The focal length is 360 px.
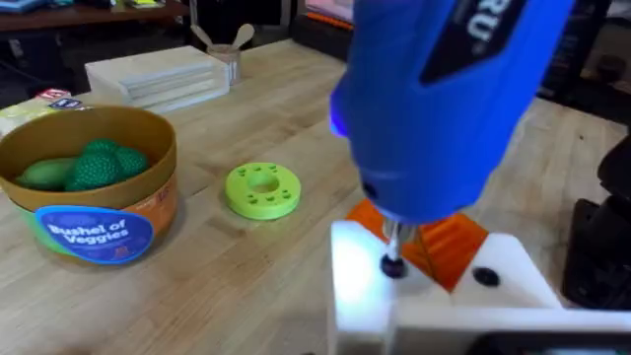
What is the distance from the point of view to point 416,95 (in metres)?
0.067

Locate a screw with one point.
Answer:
[391,266]

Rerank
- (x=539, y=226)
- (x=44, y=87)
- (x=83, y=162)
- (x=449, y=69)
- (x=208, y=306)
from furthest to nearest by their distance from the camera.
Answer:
(x=44, y=87), (x=539, y=226), (x=208, y=306), (x=83, y=162), (x=449, y=69)

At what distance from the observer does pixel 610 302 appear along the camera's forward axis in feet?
1.116

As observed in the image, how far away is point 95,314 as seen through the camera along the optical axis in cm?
29.4

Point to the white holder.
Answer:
(433, 295)

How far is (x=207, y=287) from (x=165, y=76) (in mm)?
381

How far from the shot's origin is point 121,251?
12.42 inches

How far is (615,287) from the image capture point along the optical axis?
35.2 cm

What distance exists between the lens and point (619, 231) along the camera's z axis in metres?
0.369

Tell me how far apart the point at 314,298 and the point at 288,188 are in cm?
13.7

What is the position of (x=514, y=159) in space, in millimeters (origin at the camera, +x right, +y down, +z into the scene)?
(324, -35, 578)

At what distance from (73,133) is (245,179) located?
0.178 meters

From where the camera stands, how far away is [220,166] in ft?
1.551

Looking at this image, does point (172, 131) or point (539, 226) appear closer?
point (172, 131)

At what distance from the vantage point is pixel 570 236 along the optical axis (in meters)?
0.434

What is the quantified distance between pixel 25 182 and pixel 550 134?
0.783m

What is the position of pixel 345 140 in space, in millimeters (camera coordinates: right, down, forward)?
(52, -64, 564)

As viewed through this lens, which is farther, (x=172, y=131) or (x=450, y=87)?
(x=172, y=131)
